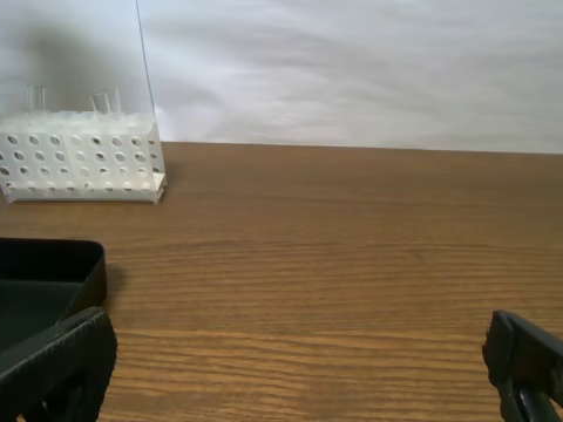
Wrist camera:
**Is the pale wall at (395, 70) less than 1200 mm out from the lens? Answer yes or no. (Use skip if it's out of view.)**
Yes

**Please tell me the depth of pixel (327, 290) as seen from the camera. Use millimetres.**
346

